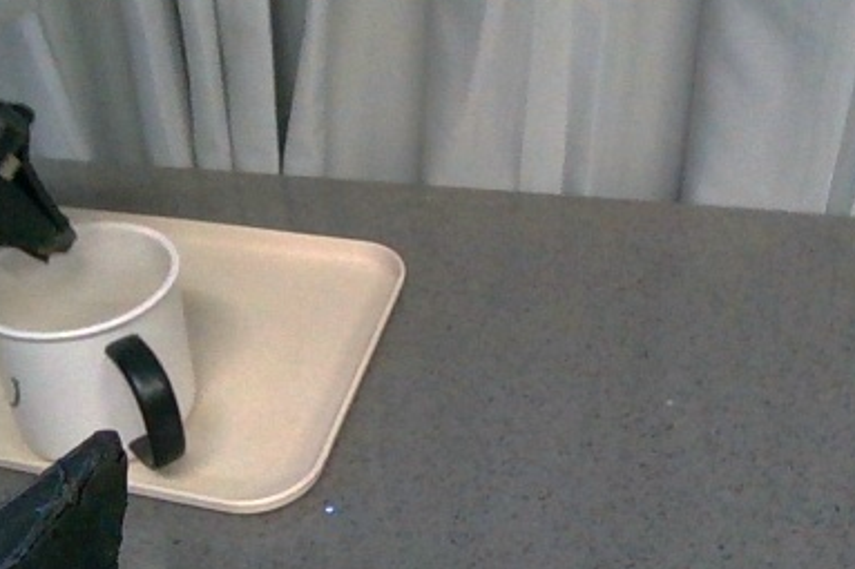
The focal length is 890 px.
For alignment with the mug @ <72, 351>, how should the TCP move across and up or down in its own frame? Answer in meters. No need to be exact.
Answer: Left: 0.16 meters, down: 0.16 meters.
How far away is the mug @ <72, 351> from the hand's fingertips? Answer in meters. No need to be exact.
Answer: Roughly 0.33 meters.
